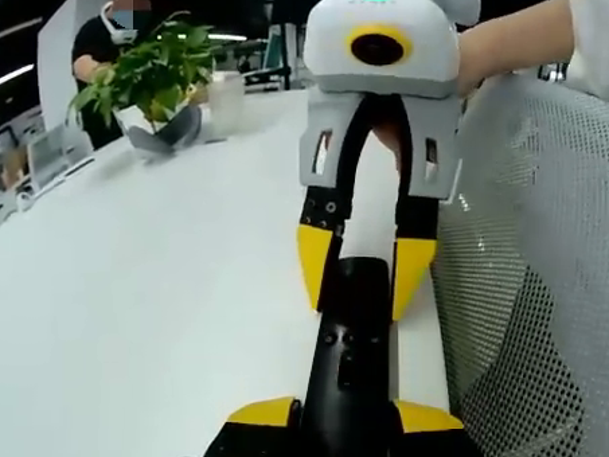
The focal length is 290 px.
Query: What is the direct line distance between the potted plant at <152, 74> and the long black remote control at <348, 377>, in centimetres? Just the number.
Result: 64.2
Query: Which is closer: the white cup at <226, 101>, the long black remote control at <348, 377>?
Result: long black remote control
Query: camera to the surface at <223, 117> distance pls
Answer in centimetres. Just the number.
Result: 55.7
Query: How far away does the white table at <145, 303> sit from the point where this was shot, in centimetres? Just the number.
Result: 19.5
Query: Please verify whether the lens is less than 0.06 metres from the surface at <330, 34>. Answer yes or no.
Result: No
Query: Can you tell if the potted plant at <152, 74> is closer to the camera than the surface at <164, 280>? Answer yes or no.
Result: No
